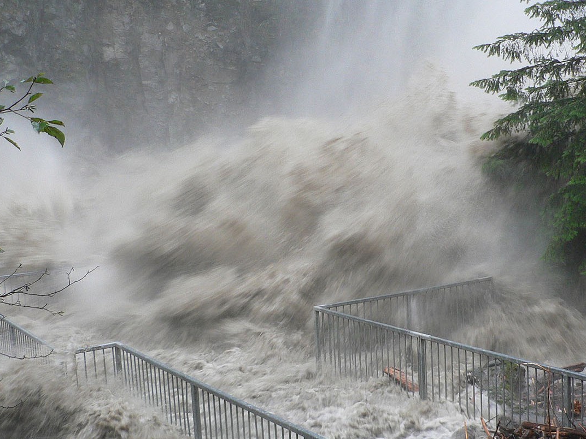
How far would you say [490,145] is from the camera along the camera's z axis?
12.3 metres

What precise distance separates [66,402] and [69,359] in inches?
25.7

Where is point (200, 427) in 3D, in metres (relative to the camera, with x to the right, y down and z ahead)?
(-0.84, 1.91, 5.30)

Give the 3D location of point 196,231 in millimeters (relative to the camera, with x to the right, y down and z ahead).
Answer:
(-2117, 272, 12742)

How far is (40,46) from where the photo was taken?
3248cm

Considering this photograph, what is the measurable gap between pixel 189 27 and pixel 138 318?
27.5m

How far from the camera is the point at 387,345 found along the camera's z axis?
7.31m

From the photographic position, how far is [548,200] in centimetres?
1110

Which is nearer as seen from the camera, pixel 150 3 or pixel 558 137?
pixel 558 137

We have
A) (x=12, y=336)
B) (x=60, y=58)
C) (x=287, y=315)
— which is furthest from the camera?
(x=60, y=58)

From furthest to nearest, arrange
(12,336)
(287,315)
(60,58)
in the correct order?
(60,58), (287,315), (12,336)

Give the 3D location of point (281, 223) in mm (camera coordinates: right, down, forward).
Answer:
(-246, 77, 12331)

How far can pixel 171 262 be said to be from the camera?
41.5 feet

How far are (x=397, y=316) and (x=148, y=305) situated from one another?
214 inches

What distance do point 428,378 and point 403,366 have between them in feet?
2.35

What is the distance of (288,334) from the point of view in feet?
33.1

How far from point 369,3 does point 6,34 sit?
22.9 meters

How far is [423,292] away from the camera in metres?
9.26

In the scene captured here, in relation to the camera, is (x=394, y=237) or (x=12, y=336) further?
(x=394, y=237)

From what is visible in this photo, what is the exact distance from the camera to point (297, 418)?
710cm

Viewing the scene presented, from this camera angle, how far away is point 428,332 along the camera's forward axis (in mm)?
9427

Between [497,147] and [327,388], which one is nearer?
[327,388]

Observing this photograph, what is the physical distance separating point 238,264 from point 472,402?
21.1 feet
